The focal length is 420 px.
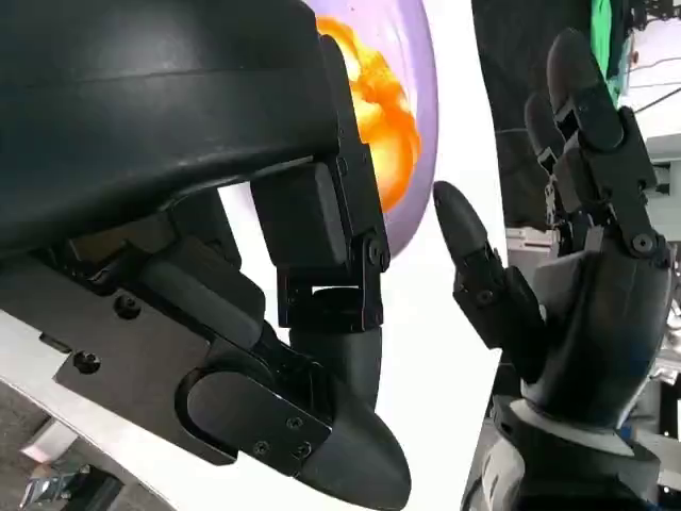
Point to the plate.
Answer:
[415, 63]

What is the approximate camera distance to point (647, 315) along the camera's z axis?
0.14 metres

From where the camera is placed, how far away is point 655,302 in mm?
142
